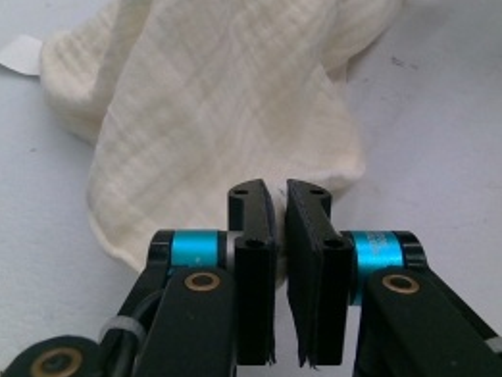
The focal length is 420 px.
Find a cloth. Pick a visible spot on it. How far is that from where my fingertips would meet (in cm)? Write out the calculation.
Where the fingertips would meet: pixel (270, 223), depth ~ 11.4 cm
Cloth: pixel (231, 89), depth ~ 16.5 cm
Forward = object depth - fingertip depth = 16.5 - 11.4 = 5.1 cm
Right of the fingertips ~ -1.1 cm
Down from the fingertips ~ -5.0 cm
Total distance = sqrt(forward**2 + right**2 + down**2) = sqrt(5.1**2 + (-1.1)**2 + (-5.0)**2) = 7.2 cm
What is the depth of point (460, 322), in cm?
6.1
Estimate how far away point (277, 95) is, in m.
0.175
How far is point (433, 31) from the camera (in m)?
0.258
